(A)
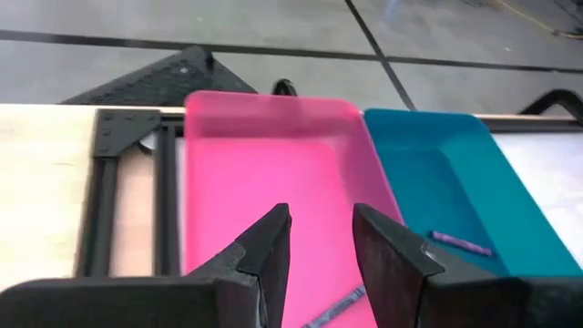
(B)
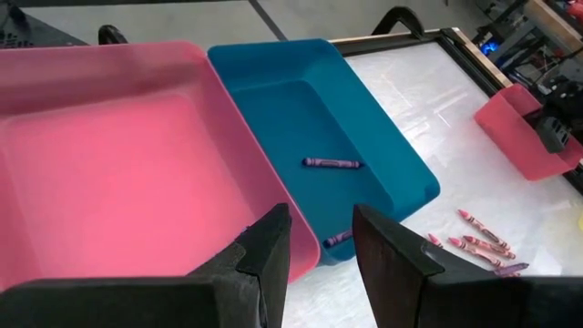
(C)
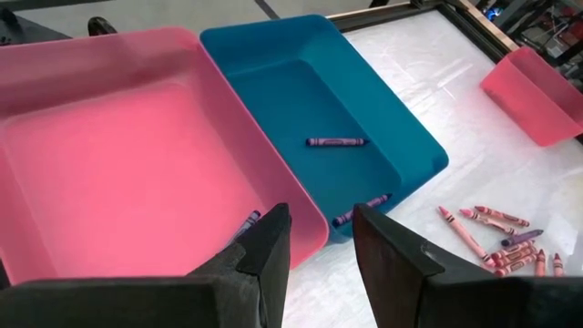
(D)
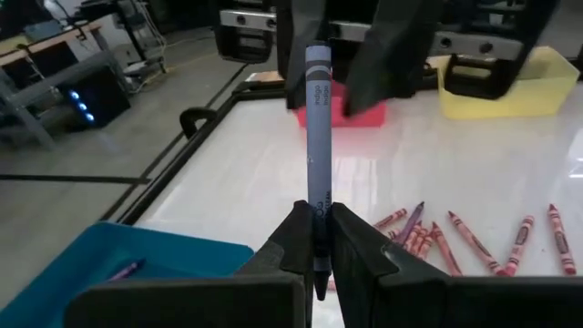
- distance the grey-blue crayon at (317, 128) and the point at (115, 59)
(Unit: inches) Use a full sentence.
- The actual distance between the grey-blue crayon at (317, 128) and the point at (115, 59) is close to 163.4 inches.
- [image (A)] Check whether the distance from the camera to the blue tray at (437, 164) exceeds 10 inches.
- Yes.
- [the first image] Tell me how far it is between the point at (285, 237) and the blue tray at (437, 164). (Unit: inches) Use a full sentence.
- The distance from the point at (285, 237) to the blue tray at (437, 164) is 15.6 inches.
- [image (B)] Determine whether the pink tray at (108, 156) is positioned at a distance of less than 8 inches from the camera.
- No.
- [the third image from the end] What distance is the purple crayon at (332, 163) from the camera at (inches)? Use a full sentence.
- The scene depth at the purple crayon at (332, 163) is 15.0 inches.
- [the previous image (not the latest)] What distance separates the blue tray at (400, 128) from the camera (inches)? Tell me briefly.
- The blue tray at (400, 128) sits 14.7 inches from the camera.
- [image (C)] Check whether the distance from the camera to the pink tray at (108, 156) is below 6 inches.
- No.
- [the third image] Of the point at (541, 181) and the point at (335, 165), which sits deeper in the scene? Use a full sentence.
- Measured from the camera, the farther of the point at (541, 181) and the point at (335, 165) is the point at (541, 181).
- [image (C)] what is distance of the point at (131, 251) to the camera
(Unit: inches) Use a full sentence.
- The estimated depth of the point at (131, 251) from the camera is 9.2 inches.
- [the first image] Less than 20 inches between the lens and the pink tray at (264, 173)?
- Yes.
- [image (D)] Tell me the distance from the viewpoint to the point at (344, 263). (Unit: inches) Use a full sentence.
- The distance between the camera and the point at (344, 263) comes out to 3.1 inches.
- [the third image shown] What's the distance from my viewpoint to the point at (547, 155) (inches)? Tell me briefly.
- The point at (547, 155) sits 23.2 inches from the camera.
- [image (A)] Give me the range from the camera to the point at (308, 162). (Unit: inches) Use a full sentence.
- Relative to the camera, the point at (308, 162) sits at a depth of 14.1 inches.
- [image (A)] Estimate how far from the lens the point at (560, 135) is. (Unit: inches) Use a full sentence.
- As far as I can tell, the point at (560, 135) is 22.5 inches from the camera.
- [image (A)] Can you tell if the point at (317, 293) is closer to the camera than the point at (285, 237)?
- No.
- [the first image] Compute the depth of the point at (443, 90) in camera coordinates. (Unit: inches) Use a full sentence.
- In camera coordinates, the point at (443, 90) has a depth of 80.6 inches.
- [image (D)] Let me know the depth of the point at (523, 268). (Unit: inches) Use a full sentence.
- The point at (523, 268) lies at roughly 12.5 inches from the camera.
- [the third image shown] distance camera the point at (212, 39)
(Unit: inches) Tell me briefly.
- The scene depth at the point at (212, 39) is 12.4 inches.
